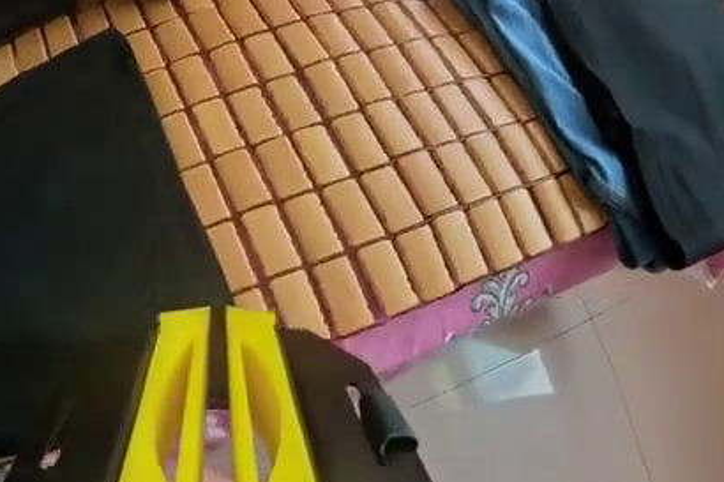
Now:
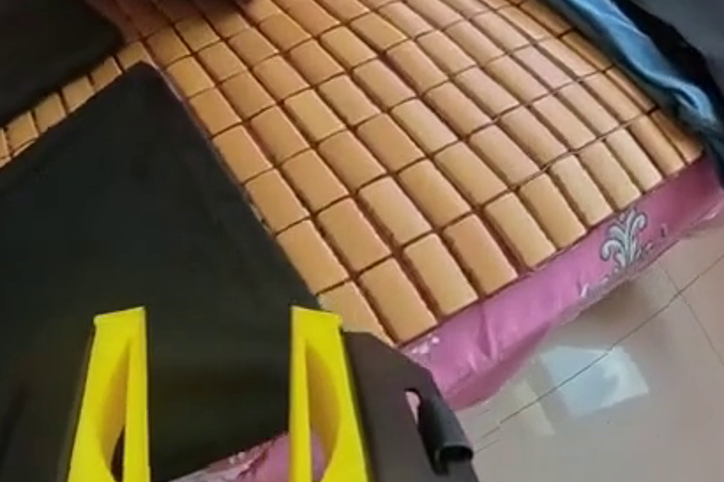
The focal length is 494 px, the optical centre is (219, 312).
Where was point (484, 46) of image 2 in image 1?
[406, 77]
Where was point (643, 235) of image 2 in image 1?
[523, 292]
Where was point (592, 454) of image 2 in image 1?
[476, 453]
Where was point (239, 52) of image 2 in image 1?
[159, 44]
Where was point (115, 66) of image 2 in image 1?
[39, 39]
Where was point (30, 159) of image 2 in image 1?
out of view
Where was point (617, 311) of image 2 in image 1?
[525, 322]
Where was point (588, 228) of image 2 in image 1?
[458, 284]
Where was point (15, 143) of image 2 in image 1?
out of view
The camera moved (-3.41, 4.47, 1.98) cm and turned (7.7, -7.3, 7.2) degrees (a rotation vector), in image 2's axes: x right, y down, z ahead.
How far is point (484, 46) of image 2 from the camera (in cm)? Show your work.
In image 1: (406, 77)
Lens distortion: too large to triangulate
Depth by eye ≈ 27.4 cm
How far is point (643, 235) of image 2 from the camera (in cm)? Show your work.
In image 1: (523, 292)
Lens distortion: too large to triangulate
Depth by eye ≈ 24.4 cm
